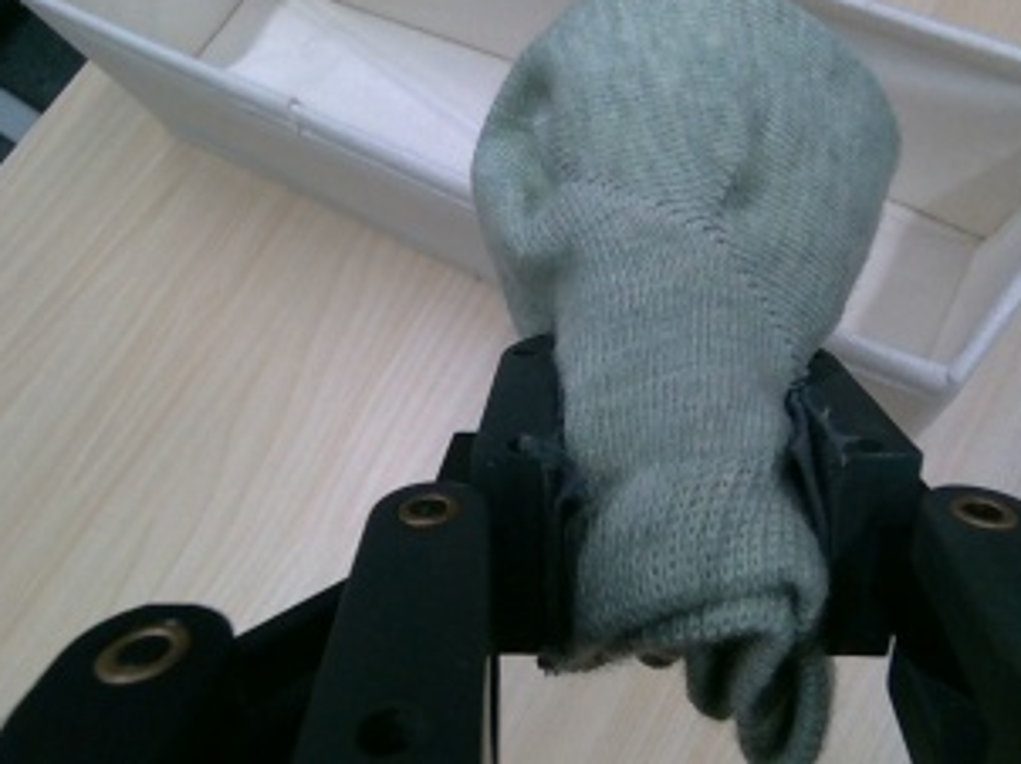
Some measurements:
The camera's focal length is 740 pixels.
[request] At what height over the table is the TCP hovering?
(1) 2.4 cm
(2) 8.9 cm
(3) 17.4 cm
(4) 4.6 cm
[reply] 3
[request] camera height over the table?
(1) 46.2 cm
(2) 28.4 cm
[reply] 2
